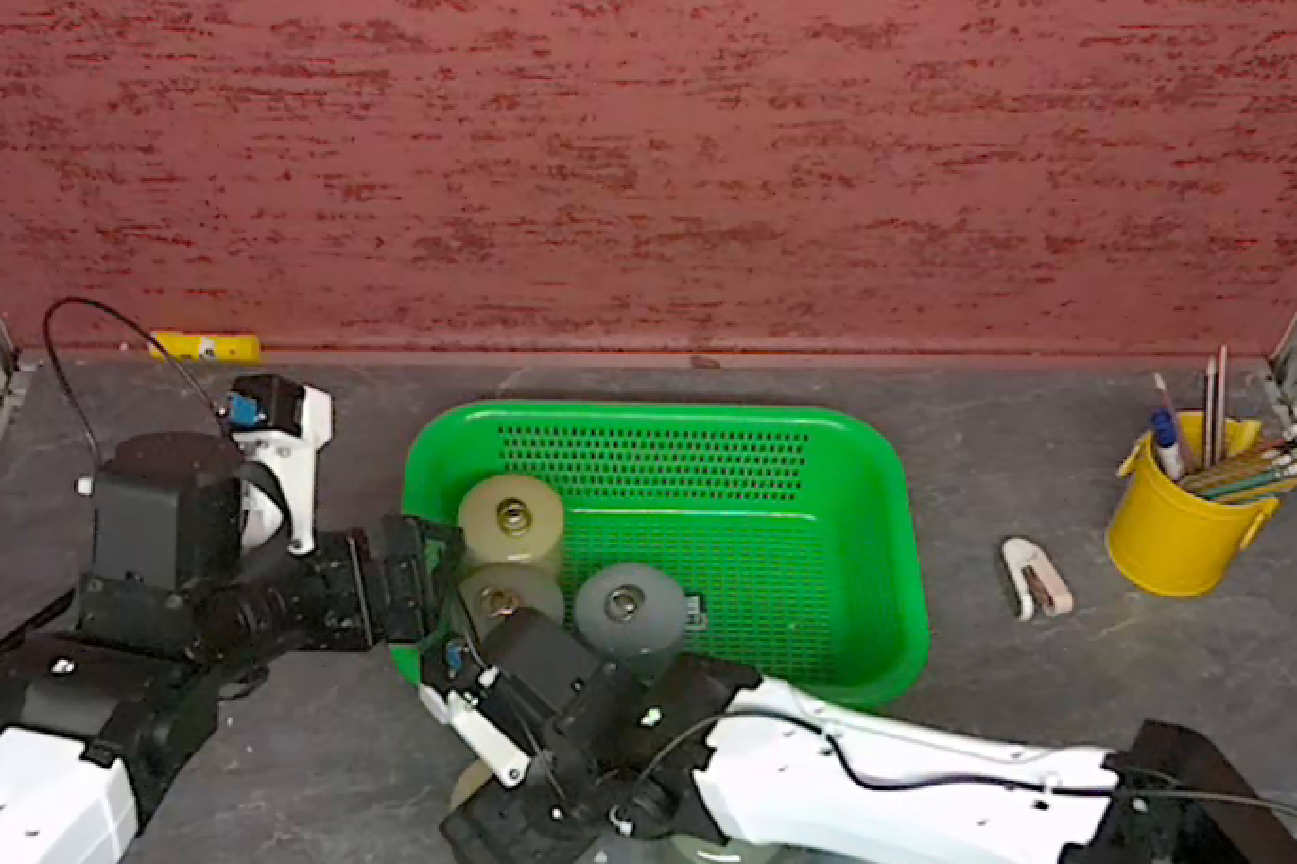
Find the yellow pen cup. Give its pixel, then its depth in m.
(1184, 532), 1.031 m
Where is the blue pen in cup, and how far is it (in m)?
(1165, 432), 1.032 m
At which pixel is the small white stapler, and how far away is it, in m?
(1023, 560), 1.072 m
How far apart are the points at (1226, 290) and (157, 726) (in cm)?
102.7
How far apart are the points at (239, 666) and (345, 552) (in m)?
0.08
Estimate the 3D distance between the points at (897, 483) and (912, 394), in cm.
20.9
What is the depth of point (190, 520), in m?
0.61
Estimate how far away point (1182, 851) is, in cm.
55.5
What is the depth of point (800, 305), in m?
1.23
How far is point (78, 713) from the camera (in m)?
0.56
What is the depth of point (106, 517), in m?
0.60
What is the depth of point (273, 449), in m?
0.71
